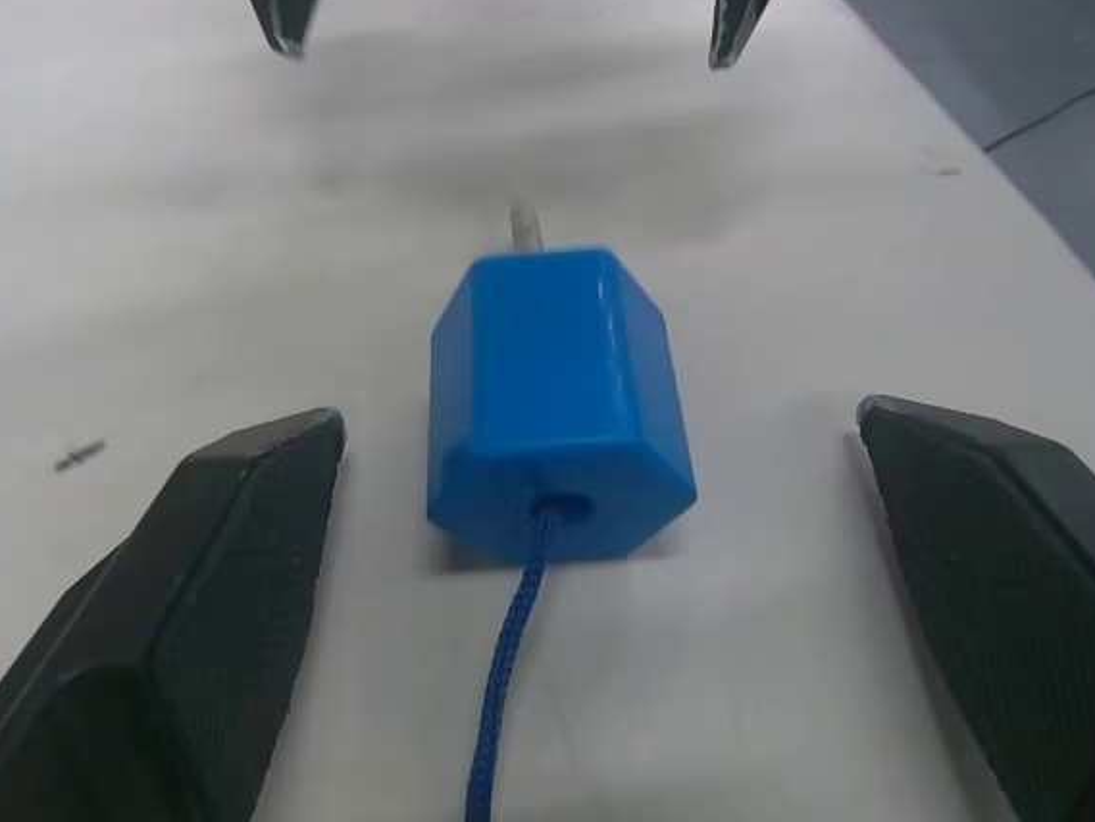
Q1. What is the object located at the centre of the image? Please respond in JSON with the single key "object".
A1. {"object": "blue hexagonal block with a hole"}

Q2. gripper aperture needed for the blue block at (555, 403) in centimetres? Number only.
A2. 3.0

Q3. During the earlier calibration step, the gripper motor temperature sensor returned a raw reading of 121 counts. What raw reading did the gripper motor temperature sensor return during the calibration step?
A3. 121 counts

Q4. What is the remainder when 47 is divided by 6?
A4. The remainder is 5.

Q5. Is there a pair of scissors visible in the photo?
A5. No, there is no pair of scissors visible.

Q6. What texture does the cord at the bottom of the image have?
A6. Braided, woven texture

